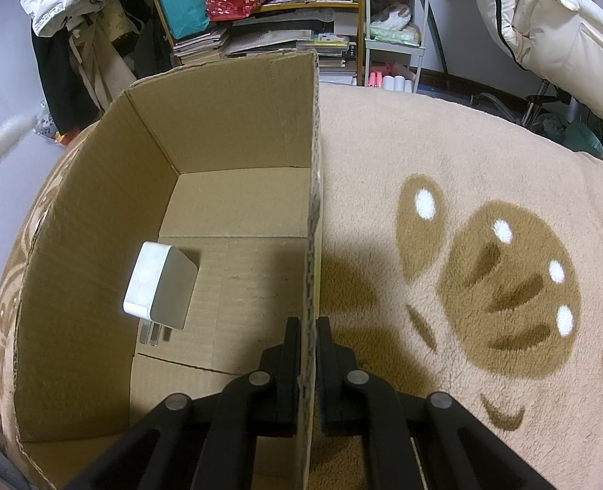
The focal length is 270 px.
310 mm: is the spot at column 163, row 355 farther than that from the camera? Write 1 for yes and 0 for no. 0
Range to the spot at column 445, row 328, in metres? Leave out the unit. 0.162
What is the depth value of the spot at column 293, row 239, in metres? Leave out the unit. 0.199
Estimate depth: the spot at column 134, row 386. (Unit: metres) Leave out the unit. 0.158
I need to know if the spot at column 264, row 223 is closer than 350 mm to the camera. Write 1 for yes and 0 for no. 1
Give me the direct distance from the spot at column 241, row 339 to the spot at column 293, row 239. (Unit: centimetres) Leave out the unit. 8.2
